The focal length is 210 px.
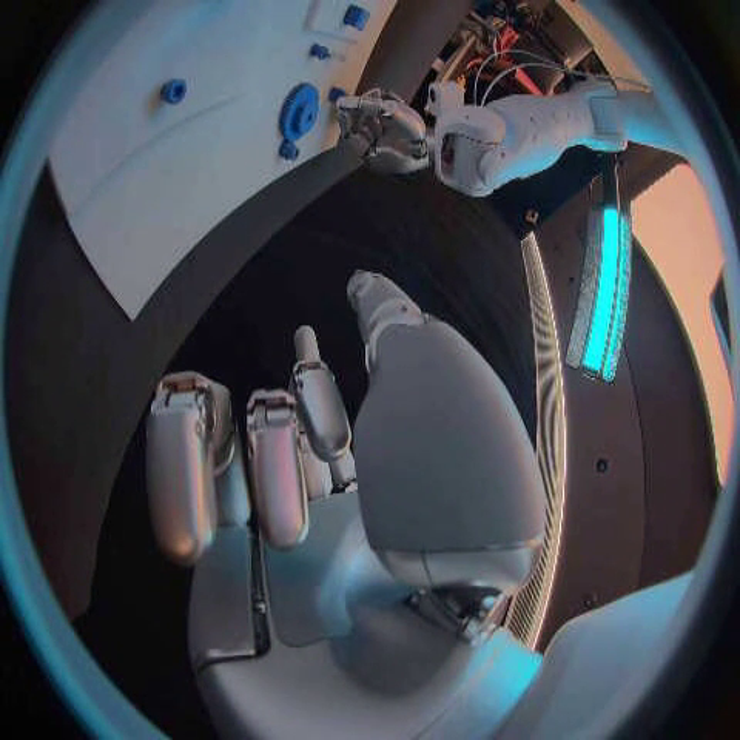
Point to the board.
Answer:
(153, 202)

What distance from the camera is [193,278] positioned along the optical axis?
0.643ft

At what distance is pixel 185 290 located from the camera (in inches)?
7.52

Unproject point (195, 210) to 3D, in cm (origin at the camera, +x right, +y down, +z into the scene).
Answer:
(-16.3, -12.4, 13.8)

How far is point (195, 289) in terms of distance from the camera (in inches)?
8.20

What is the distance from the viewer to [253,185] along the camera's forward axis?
0.197 m

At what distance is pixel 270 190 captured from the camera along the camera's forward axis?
25.1 centimetres

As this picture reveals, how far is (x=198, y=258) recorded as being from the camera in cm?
18.7

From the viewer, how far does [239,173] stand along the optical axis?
0.537 feet

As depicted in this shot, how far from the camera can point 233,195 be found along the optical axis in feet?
0.580

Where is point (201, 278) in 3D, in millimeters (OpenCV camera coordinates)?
(-212, -96, 212)
